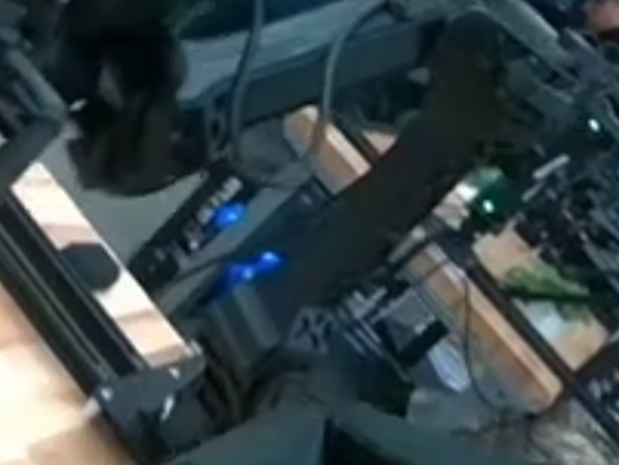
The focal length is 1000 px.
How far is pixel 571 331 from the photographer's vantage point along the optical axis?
2.25 metres

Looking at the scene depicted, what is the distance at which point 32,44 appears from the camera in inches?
15.96

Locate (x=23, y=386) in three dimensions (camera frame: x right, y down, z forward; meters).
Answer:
(-0.210, 0.113, 0.712)

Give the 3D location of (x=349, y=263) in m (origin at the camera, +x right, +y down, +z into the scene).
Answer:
(0.027, 0.022, 0.712)

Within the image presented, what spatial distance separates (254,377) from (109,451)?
125 millimetres

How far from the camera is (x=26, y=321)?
0.78 metres

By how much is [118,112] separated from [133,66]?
0.95 inches

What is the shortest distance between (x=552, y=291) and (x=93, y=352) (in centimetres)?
167.9

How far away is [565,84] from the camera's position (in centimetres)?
63.2

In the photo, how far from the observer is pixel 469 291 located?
2.11m

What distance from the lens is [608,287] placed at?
8.243ft

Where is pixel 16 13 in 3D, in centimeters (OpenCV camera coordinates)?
(-11.7, -8.7, 39.5)

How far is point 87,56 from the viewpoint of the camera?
1.461 ft

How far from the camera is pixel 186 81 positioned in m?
0.48

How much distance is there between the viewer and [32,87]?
14.29 inches
